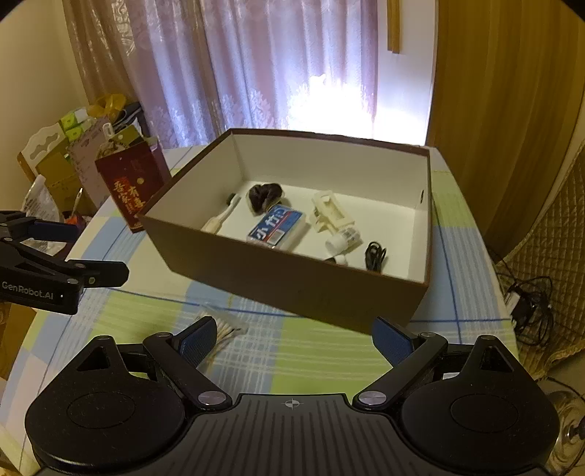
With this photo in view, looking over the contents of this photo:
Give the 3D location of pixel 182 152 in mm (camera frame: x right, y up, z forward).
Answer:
(-291, 270, 655)

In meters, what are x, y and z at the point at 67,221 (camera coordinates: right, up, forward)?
(-0.991, 0.141, 0.900)

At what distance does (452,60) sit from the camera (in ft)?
1.318

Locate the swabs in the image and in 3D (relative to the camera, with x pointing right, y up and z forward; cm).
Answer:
(227, 330), at (-7.7, -9.1, 31.0)

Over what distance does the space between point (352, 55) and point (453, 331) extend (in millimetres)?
1327

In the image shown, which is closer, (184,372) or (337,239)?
(184,372)

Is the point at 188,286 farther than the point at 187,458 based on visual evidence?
Yes

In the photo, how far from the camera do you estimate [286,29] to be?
39.75 inches

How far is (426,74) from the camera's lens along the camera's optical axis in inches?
19.22

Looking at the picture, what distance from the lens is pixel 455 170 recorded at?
610 mm

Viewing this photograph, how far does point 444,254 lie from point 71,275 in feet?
1.426

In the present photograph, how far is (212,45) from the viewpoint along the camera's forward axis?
3.478ft

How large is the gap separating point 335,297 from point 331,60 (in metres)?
1.322

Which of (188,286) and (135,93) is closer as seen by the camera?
(188,286)

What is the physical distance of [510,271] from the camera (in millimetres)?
680

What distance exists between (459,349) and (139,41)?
180.1 cm

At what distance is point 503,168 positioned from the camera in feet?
1.845

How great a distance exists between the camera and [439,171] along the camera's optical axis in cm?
50.3
